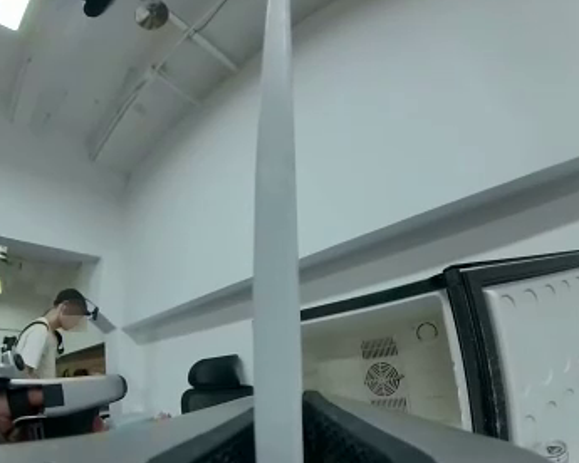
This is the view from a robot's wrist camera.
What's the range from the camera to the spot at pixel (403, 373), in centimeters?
47.6cm.
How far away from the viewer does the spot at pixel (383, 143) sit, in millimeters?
About 886mm from the camera.
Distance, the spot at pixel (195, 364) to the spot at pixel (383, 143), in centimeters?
That's roughly 133.5cm.
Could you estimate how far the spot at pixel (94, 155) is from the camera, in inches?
84.7in from the camera.
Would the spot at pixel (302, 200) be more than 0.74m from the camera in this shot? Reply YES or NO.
YES
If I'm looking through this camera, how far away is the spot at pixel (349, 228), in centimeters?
Somewhere near 86.0cm.
